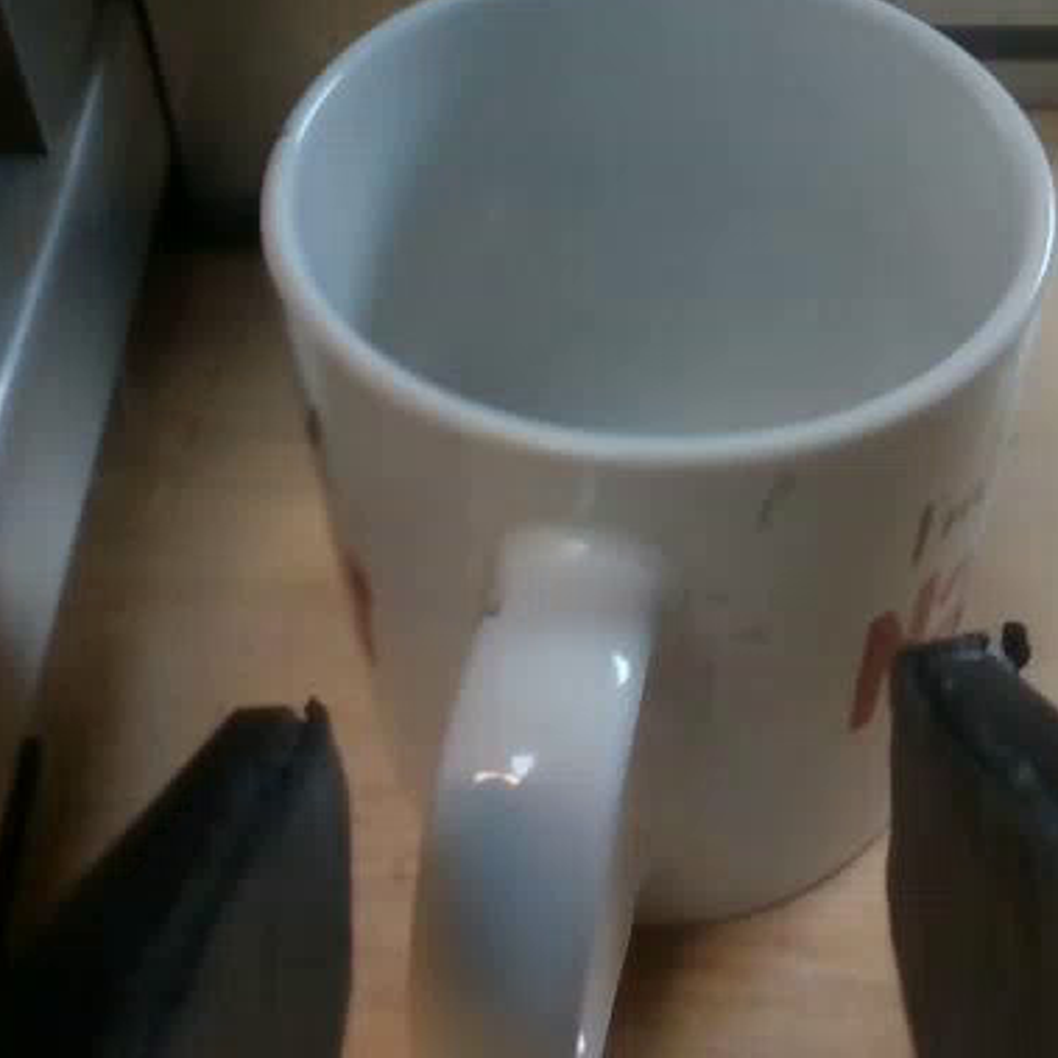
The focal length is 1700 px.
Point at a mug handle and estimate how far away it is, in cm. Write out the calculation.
Pixel: (529, 861)
Edge pixels: (436, 785), (627, 809)
Size in the image = √((627 - 436)² + (809 - 785)²) = 193 px
True size ≈ 1.6 cm
Distance = focal length × true size / size in the image = 1700 × 1.6 / 193 = 14.1 cm
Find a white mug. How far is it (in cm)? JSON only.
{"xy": [657, 255], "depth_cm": 22.7}
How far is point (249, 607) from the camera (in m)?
0.254
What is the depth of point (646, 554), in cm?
15.9
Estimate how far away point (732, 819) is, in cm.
20.1
